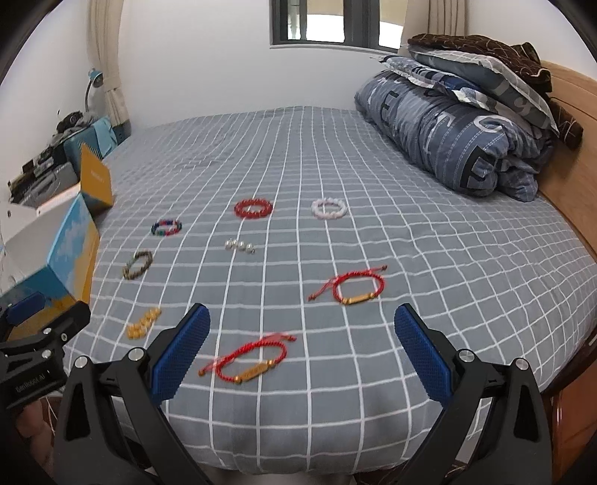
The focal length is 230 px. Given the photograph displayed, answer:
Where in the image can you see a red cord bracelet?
(252,360)

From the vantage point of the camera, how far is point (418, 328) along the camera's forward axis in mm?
86

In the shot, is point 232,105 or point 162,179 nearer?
point 162,179

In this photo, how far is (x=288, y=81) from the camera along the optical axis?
1.004m

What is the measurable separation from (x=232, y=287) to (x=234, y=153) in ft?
2.009

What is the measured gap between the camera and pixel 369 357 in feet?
0.710

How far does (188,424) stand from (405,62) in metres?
1.123

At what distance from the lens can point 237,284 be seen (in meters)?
0.298

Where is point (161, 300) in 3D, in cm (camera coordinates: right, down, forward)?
(-19.8, 8.0, 26.8)

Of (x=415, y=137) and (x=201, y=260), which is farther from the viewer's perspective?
(x=415, y=137)

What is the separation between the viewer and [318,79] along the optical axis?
999 mm

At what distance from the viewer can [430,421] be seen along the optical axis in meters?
0.149

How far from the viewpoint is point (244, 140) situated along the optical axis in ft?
2.829

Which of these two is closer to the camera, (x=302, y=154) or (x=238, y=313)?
(x=238, y=313)

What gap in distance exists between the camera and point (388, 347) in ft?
0.741

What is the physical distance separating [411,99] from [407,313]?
0.797m

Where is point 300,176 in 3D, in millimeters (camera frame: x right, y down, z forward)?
(-11, -174, 583)

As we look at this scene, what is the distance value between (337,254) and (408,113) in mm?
601

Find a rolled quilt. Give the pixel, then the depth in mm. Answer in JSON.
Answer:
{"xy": [448, 138], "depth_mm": 462}
